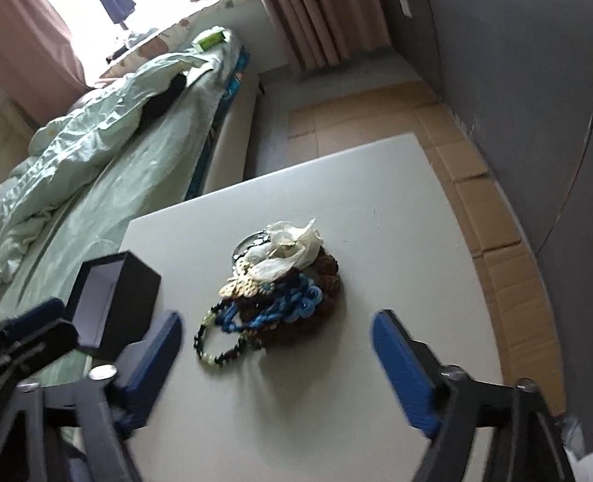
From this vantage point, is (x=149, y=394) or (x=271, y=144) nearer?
(x=149, y=394)

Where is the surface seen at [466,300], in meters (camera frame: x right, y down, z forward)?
(0.127, 0.044, 0.184)

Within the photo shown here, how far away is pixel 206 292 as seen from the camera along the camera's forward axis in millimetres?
281

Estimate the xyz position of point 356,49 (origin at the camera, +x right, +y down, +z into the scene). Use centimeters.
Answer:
(35.7, -106.1, 132.8)

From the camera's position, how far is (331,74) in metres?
1.417

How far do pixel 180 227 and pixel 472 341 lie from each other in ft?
1.137

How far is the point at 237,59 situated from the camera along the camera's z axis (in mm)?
1144

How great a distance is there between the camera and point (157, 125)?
660mm

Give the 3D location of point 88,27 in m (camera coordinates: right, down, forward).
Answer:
(-1.610, -1.707, 1.347)

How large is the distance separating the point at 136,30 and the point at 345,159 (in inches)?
88.70

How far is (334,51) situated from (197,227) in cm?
142.9

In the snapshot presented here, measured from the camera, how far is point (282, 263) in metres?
0.225

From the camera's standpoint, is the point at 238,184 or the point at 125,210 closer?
the point at 238,184

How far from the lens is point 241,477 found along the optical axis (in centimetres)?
16.1

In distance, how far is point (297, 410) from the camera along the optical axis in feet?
0.610

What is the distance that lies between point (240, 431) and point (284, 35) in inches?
63.62

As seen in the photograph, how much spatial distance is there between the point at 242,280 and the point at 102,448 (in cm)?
19.0

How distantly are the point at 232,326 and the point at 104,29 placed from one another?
113.11 inches

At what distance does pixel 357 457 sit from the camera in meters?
0.150

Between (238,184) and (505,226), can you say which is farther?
(505,226)

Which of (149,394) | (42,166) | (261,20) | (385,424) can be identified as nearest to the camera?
(149,394)

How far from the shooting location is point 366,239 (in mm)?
250

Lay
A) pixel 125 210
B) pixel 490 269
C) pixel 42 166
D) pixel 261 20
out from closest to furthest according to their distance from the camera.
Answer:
1. pixel 125 210
2. pixel 490 269
3. pixel 42 166
4. pixel 261 20
